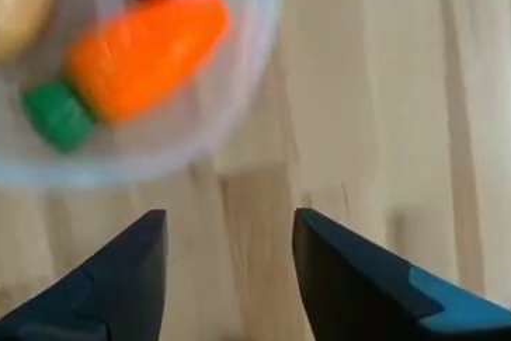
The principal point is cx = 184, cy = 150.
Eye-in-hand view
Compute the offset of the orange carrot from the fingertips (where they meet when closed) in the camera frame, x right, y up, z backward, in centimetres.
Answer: -2.9, 5.7, -7.3
